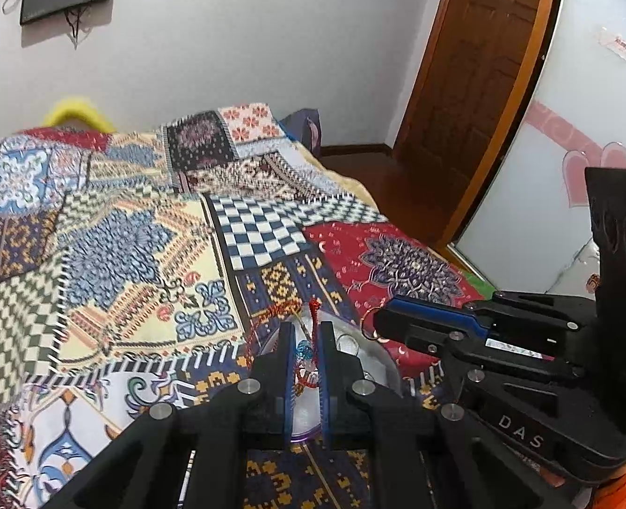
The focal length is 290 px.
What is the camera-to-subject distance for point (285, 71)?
1.279 metres

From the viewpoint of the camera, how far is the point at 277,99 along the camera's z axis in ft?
4.526

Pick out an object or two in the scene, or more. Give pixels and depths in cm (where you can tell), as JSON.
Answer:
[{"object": "cord bracelet", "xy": [309, 355]}, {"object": "door", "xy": [470, 74], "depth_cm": 132.9}]

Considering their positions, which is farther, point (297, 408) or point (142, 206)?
point (142, 206)

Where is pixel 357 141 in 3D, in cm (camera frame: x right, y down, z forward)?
(32.4, -81.8, 195.6)

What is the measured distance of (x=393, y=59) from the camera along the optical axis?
61.47 inches

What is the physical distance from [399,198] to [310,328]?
5.510ft

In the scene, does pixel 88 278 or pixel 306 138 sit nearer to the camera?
pixel 88 278

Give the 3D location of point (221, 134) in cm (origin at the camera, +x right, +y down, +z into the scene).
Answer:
(-20.4, -26.9, 58.3)

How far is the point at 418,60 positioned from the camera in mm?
1598

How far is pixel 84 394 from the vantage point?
0.138 metres

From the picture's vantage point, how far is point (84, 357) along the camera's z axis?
0.162 metres

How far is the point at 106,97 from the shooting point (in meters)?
0.850

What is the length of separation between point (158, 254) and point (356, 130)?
6.205 feet

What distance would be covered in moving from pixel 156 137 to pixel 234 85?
2.668 ft

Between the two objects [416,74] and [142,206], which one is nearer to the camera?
[142,206]

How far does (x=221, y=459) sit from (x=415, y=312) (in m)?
0.117

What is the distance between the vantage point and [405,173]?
2.046 meters
